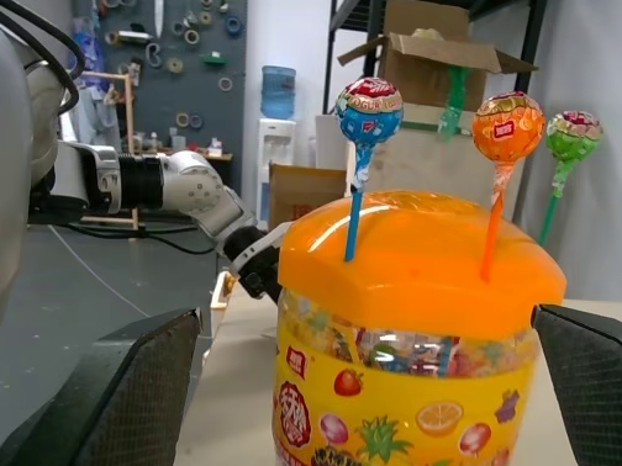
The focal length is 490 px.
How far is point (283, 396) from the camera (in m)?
0.25
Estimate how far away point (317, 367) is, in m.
0.22
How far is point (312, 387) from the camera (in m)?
0.23
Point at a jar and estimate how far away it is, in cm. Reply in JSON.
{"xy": [405, 397], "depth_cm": 21.1}
